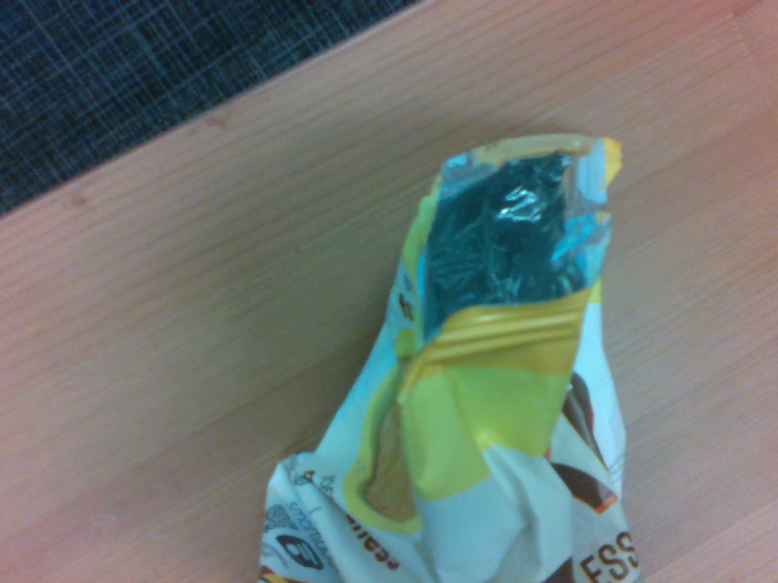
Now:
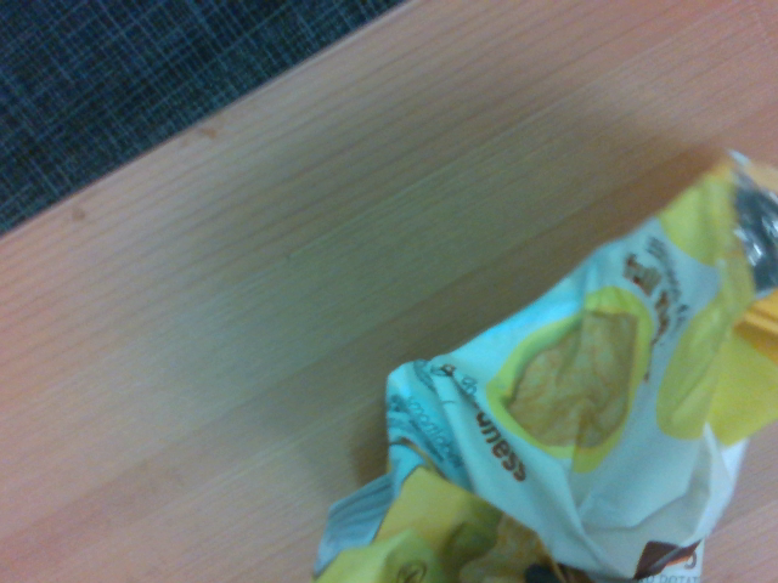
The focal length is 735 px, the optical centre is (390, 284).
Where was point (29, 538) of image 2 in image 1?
[11, 550]
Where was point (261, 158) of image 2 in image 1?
[272, 148]
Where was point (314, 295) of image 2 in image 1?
[322, 290]
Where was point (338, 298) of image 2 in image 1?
[346, 292]
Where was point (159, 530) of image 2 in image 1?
[153, 539]
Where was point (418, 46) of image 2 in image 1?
[431, 41]
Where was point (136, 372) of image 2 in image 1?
[135, 369]
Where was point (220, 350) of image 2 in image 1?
[224, 346]
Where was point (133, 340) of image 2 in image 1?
[132, 335]
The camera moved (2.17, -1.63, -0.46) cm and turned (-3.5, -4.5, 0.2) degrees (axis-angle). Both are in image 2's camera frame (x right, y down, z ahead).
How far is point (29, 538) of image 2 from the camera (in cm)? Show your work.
Match in image 1: (11, 550)
Lens distortion: small
Corrected for the turn = (11, 550) rotated by (3.5, 4.5, -0.2) degrees = (89, 493)
Parallax in x = 89 − 29 = 60 px
Pixels from centre = 89 − 390 = -301 px
Depth = (focal length × move right − pixels from centre × move ahead) / parallax = (735 × 2.17 − (-301) × (-0.46)) / 60 = (1594.95 − 138.46) / 60 = 1456.49 / 60 = 24.3 cm
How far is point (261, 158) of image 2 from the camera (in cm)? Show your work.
Match in image 1: (272, 148)
Lens distortion: small
Corrected for the turn = (272, 148) rotated by (3.5, 4.5, -0.2) degrees = (329, 103)
Parallax in x = 329 − 261 = 68 px
Pixels from centre = 329 − 390 = -61 px
Depth = (focal length × move right − pixels from centre × move ahead) / parallax = (735 × 2.17 − (-61) × (-0.46)) / 68 = (1594.95 − 28.06) / 68 = 1566.89 / 68 = 23.0 cm
